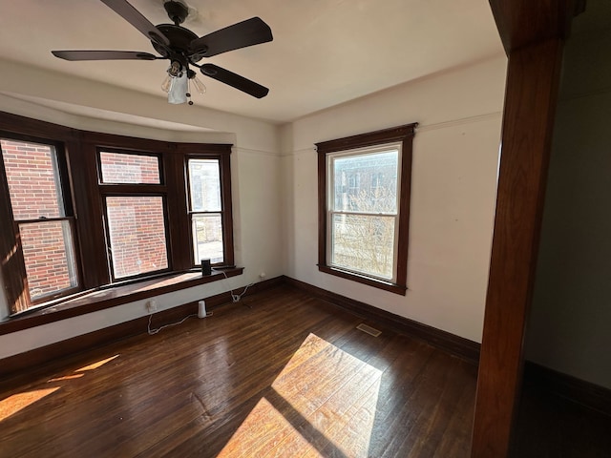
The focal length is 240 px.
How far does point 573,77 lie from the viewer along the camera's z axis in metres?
1.66

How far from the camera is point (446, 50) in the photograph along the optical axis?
1.78 meters

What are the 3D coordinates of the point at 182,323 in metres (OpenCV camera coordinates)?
(-1.46, 1.13, 2.85)

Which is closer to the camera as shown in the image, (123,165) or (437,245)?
(437,245)

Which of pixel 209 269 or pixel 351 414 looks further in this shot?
pixel 209 269

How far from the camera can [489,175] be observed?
77.8 inches

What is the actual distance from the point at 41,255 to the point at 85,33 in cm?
197

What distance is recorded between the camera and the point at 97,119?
2551 mm

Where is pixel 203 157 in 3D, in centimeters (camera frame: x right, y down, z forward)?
(-139, -97, 328)

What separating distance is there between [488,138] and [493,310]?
155 centimetres

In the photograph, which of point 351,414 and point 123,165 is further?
point 123,165

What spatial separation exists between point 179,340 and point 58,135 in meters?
2.32

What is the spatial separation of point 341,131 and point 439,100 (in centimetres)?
110

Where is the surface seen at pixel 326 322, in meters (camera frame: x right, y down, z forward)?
(0.25, 1.11, 2.84)

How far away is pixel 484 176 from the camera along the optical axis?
2.00m

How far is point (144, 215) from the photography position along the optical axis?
9.71 ft

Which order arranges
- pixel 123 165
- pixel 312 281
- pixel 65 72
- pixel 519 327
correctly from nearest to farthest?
1. pixel 519 327
2. pixel 65 72
3. pixel 123 165
4. pixel 312 281

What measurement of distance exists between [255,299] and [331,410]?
2.03 m

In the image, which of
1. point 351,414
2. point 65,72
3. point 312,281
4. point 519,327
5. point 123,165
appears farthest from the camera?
point 312,281

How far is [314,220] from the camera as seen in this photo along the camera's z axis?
3.44 metres

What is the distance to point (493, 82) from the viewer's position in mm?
1910

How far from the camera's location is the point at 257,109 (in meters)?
3.00

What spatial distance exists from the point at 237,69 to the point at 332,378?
8.86 feet
